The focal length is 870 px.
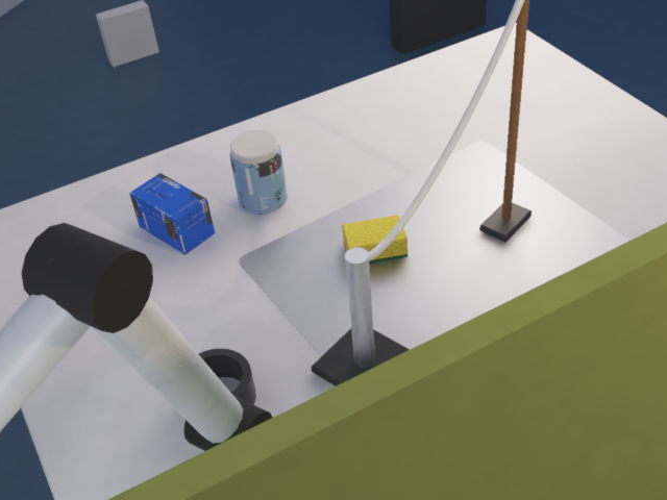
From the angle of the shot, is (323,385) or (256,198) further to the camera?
(256,198)

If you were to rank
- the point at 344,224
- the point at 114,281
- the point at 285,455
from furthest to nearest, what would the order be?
the point at 344,224 > the point at 114,281 > the point at 285,455

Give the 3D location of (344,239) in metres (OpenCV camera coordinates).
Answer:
(0.018, -0.018, 1.384)

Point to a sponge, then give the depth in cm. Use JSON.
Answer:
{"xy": [373, 234], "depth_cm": 136.2}

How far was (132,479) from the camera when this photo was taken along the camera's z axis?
111.5 cm

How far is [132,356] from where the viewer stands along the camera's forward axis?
0.799 metres

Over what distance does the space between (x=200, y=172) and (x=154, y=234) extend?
181mm

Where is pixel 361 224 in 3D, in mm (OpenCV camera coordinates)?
(44, -41, 1383)

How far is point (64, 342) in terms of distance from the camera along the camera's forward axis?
726 mm

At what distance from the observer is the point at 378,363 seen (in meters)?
1.204

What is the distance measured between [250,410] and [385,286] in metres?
0.394

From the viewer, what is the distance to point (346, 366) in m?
1.205

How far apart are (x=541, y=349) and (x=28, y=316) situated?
16.93 inches

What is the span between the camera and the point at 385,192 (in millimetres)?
1502

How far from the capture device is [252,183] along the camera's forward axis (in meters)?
1.432

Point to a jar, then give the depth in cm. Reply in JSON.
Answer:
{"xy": [258, 172], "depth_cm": 141.6}

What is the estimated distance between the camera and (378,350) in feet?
4.006

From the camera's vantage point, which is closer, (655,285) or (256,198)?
(655,285)

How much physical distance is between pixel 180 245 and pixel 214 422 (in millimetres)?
517

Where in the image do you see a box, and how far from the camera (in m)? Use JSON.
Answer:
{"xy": [172, 213], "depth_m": 1.385}
